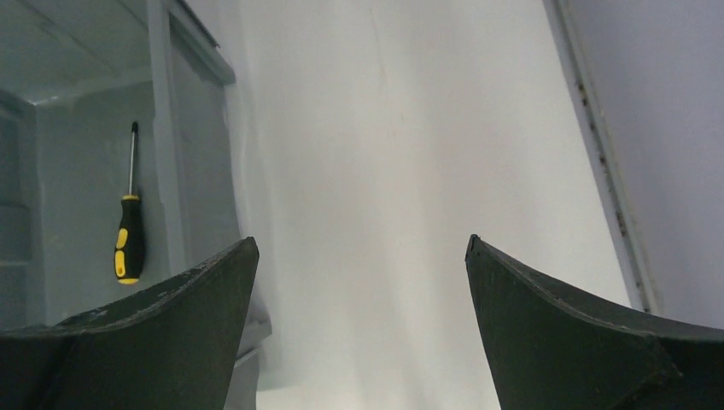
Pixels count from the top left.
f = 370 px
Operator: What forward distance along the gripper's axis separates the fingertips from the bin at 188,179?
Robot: 132 millimetres
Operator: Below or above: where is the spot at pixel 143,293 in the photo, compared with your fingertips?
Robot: Below
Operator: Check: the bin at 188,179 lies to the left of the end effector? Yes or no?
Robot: Yes
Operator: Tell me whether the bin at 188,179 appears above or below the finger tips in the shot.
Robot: Above
